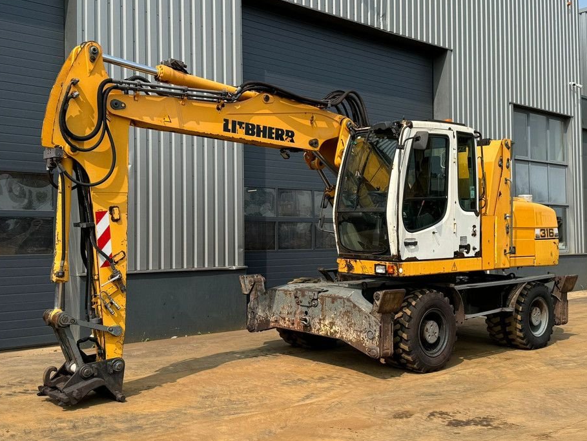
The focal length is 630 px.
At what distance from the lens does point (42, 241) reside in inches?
419

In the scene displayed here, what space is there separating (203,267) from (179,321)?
1.09 meters

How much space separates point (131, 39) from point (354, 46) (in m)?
5.99

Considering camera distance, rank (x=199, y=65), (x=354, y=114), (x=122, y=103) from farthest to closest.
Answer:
(x=199, y=65)
(x=354, y=114)
(x=122, y=103)

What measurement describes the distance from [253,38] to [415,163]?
6253 millimetres

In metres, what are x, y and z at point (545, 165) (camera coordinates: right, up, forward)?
(8.05, 1.74, 20.01)

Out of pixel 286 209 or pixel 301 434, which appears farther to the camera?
pixel 286 209

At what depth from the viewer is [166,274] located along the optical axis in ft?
37.3

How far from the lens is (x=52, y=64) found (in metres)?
10.9

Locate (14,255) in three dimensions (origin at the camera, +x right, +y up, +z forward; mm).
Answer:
(-4541, -572, 10337)

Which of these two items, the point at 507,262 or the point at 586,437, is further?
the point at 507,262

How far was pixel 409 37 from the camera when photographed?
15.6 m

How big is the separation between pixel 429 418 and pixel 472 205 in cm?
364

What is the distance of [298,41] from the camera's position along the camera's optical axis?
45.7 ft

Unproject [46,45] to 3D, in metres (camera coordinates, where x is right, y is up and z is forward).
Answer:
(-4.23, 3.00, 10.84)

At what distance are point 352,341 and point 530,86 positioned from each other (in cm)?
1418

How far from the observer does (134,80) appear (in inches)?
284

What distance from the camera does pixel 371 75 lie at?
15475mm

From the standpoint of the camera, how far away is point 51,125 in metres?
6.66

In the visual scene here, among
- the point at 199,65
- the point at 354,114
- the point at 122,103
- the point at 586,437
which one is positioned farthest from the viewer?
the point at 199,65

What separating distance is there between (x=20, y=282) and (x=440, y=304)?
6708 millimetres

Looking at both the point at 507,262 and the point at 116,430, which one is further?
the point at 507,262

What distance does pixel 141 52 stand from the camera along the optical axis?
11217 millimetres
